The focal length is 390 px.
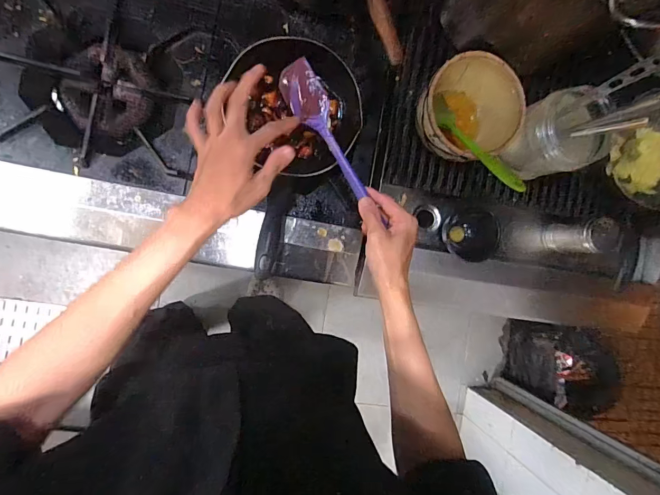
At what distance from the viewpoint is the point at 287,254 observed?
26.30 inches

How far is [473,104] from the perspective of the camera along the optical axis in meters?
0.66

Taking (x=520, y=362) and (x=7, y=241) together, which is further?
(x=520, y=362)

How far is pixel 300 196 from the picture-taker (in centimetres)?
66.2

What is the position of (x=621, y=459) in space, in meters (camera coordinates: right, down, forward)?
(0.826, 0.600, 1.100)

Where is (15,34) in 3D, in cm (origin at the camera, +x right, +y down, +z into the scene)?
(-48.6, -33.0, 60.1)

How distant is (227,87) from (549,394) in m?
1.65

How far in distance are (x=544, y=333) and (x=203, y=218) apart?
5.605 feet

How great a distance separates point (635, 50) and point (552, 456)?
113.1cm

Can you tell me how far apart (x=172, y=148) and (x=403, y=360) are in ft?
1.58

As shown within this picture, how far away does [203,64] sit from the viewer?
63.7 cm

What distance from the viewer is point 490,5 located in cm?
59.6

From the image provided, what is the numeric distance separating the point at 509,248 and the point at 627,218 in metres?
0.22

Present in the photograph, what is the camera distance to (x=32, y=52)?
60.3 centimetres

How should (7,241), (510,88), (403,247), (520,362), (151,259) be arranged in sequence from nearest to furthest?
1. (151,259)
2. (403,247)
3. (510,88)
4. (7,241)
5. (520,362)

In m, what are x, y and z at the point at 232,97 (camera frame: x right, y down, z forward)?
(-0.108, -0.167, 0.431)

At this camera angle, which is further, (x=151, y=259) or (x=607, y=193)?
(x=607, y=193)

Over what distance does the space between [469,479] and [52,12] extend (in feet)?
2.81

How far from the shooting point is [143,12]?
62.9 cm

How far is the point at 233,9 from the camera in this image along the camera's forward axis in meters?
0.64

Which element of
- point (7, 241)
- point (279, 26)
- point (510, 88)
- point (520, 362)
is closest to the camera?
point (510, 88)

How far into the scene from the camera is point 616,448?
1133 mm
